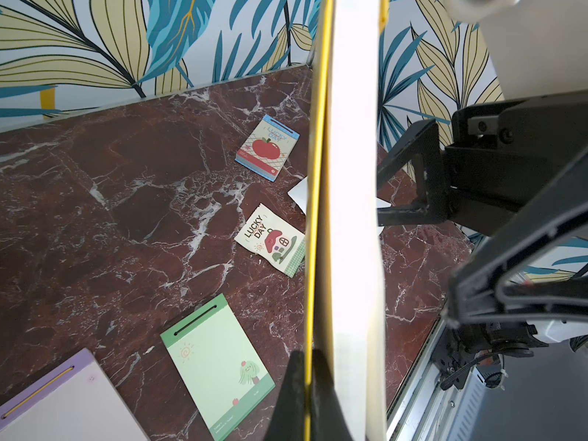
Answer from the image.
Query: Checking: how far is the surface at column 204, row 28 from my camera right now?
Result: Its depth is about 52.8 centimetres.
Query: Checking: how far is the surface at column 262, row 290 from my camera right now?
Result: Its depth is about 42.0 centimetres.
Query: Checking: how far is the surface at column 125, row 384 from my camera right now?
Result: Its depth is about 31.7 centimetres.
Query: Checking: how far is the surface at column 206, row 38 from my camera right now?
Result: Its depth is about 54.7 centimetres.
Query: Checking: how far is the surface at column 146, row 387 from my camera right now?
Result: Its depth is about 32.1 centimetres.
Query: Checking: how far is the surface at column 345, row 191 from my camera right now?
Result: Its depth is about 7.4 centimetres.
